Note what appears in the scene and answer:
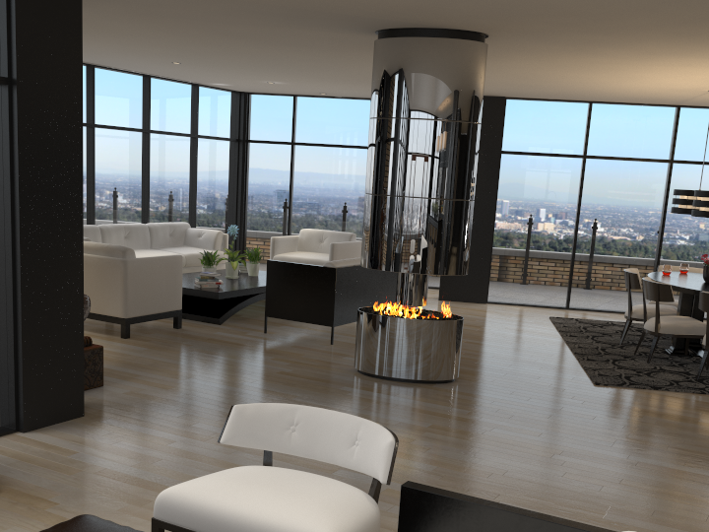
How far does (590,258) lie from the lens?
466 inches

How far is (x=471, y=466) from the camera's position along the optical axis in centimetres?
502

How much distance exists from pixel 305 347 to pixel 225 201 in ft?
18.2

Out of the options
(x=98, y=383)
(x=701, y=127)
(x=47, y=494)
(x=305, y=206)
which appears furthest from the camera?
(x=305, y=206)

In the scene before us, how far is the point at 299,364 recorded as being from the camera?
7492mm

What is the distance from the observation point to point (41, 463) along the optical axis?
182 inches

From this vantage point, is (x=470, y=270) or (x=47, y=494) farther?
(x=470, y=270)

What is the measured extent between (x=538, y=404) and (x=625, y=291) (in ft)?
18.8

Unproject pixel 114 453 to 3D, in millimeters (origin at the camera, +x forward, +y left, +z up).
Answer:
(4859, 1369, -1067)

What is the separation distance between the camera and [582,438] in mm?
5734

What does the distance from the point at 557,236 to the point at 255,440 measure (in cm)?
893

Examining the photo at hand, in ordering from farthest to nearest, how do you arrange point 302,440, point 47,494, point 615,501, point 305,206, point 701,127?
point 305,206 > point 701,127 > point 615,501 > point 47,494 > point 302,440

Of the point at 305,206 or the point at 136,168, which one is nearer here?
the point at 136,168

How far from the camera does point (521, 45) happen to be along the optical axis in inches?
289

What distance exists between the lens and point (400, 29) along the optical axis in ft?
22.4

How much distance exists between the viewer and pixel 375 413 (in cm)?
606

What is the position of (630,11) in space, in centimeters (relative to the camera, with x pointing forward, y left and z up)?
(570, -174, 159)

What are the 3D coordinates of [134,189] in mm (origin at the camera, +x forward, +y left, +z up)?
(11578, 2899, 994)

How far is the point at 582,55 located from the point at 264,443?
5.35 metres

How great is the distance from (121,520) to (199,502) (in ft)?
3.28

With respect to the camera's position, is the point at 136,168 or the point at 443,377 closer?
the point at 443,377

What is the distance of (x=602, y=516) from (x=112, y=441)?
2.81 m

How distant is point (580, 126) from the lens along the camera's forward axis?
11.7m
